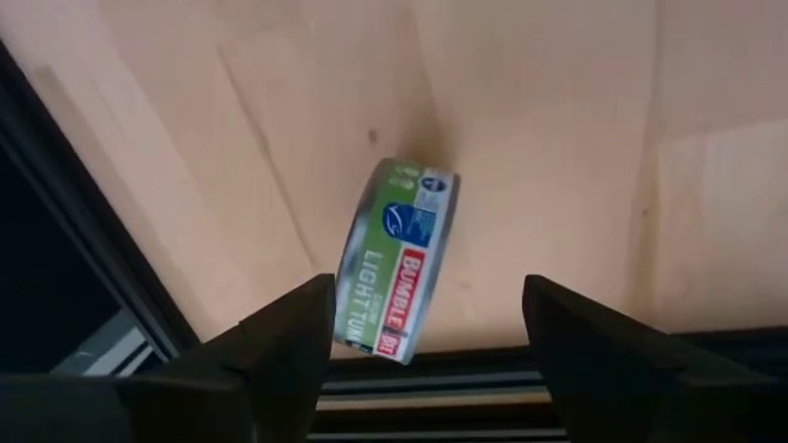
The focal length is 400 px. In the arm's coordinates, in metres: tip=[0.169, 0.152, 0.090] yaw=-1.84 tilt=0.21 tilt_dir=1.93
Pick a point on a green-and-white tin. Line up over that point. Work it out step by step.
Green-and-white tin: at (395, 246)
Spot straight below the gripper: (445, 224)
Gap right in the image: about -0.017 m
Gap up in the image: about -0.006 m
Image right, in the arm's axes = (cos(yaw), sin(yaw)) = (cos(-1.84), sin(-1.84)) = (-0.266, -0.964)
Image up, in the arm's axes = (-sin(yaw), cos(yaw)) = (0.964, -0.266)
Move = gap right * image right + gap up * image up = -0.017 * (-0.266, -0.964) + (-0.006) * (0.964, -0.266) = (-0.001, 0.018) m
Target = tip + move = (0.169, 0.152) + (-0.001, 0.018) = (0.168, 0.170) m
Length of the move = sqrt((-0.001)^2 + 0.018^2) = 0.018 m
Already lined up (within 0.02 m)? 0.018 < 0.02, so yes
